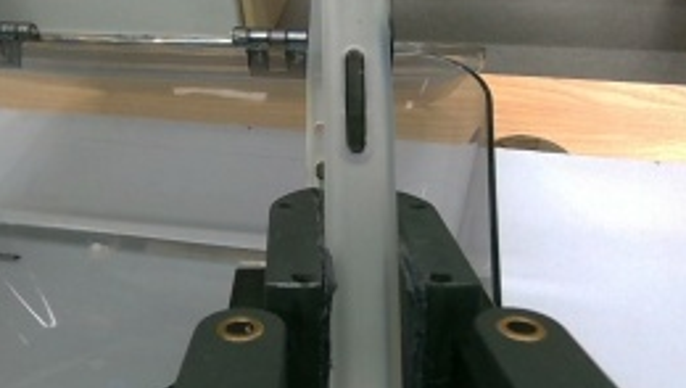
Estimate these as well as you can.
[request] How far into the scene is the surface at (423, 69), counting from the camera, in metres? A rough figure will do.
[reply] About 0.17 m.
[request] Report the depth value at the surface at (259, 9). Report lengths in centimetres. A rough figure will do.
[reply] Approximately 147 cm.
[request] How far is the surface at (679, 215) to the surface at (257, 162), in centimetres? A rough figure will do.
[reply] Close to 19 cm.
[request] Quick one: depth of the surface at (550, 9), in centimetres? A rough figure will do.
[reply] I'd estimate 165 cm.
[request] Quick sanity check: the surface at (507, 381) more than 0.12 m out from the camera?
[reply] Nope
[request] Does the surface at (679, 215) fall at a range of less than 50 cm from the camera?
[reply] Yep
